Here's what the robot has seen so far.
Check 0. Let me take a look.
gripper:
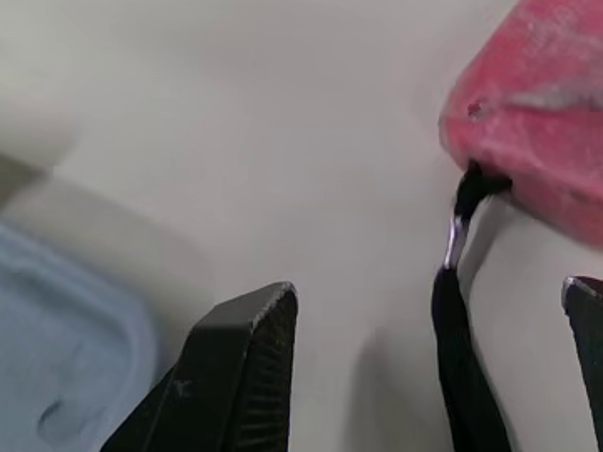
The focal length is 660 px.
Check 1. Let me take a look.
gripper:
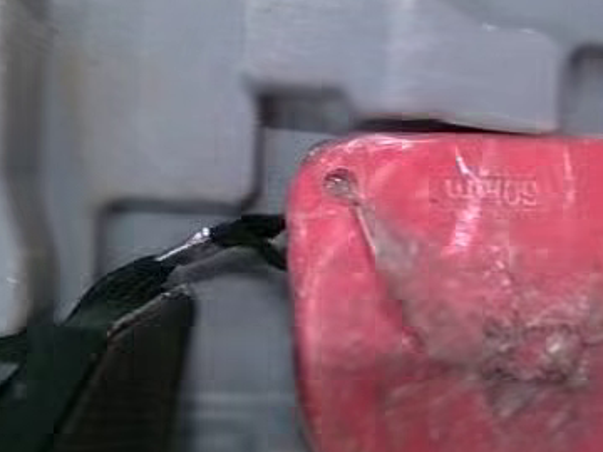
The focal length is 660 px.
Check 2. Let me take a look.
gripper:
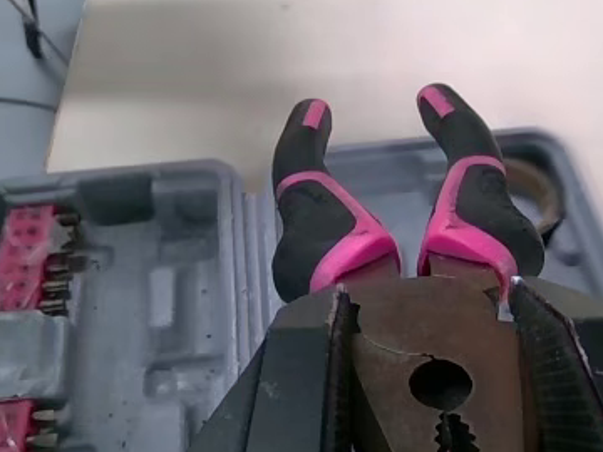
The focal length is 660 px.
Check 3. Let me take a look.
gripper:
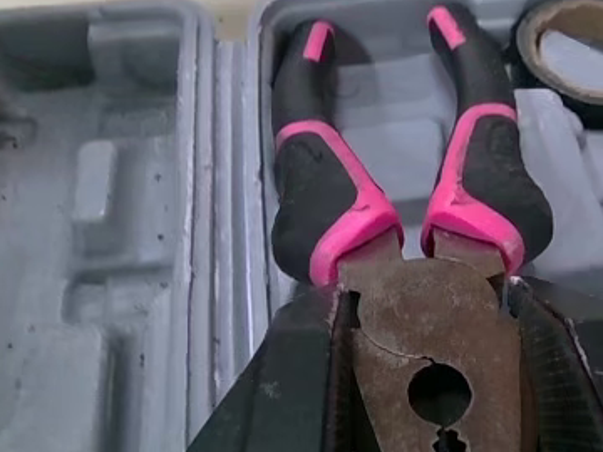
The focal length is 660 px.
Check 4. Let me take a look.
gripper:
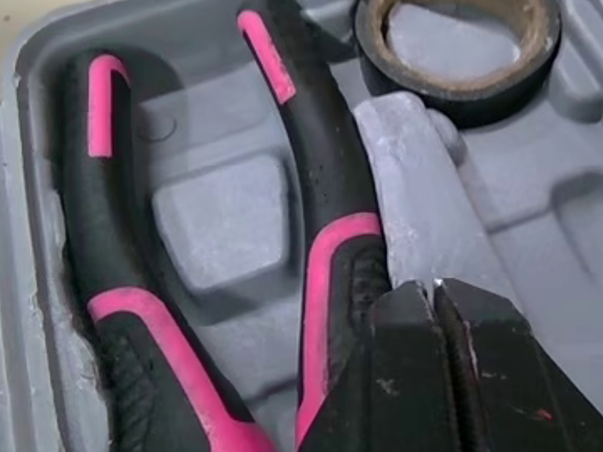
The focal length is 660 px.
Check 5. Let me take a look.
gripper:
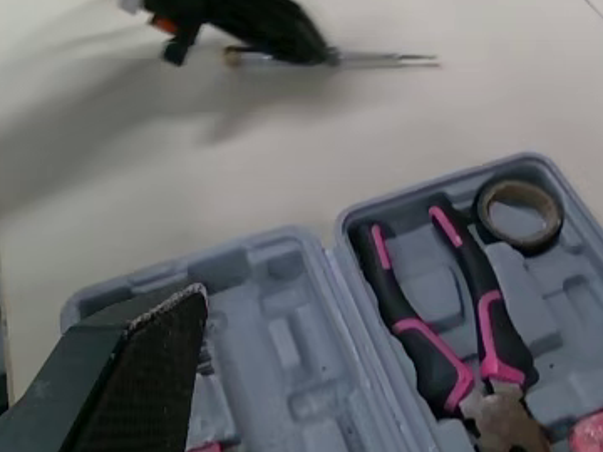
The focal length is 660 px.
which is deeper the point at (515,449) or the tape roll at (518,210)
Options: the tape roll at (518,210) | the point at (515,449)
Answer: the tape roll at (518,210)
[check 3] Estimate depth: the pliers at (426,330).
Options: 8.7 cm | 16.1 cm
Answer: 8.7 cm
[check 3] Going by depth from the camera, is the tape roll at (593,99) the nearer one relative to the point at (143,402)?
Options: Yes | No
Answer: No
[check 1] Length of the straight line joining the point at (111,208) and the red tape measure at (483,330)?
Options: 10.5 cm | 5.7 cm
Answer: 5.7 cm
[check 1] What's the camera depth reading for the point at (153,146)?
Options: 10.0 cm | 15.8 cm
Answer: 10.0 cm
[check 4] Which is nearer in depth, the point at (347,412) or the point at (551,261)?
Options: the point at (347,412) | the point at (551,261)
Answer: the point at (347,412)
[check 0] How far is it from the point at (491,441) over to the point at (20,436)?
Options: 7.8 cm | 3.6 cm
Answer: 7.8 cm
